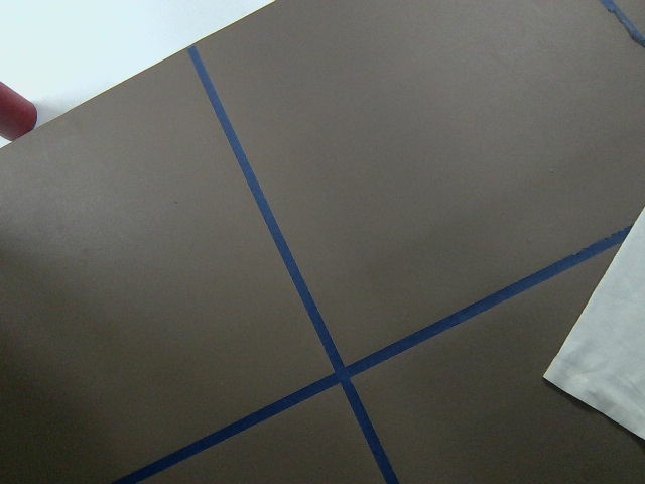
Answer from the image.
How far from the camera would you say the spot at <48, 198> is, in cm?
~51.6 cm.
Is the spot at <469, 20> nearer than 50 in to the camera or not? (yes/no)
Yes.
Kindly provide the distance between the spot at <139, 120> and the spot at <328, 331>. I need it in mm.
~314 mm.
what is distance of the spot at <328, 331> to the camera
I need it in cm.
~43.4 cm.
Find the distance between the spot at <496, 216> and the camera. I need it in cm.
~43.5 cm.
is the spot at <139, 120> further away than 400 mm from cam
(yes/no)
Yes.
